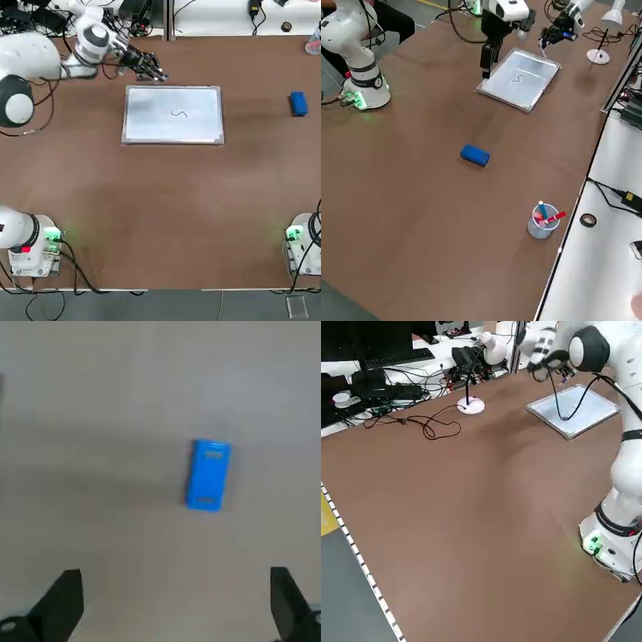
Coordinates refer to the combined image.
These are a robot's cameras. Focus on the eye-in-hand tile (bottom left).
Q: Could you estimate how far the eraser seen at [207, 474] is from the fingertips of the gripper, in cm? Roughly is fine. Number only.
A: 34
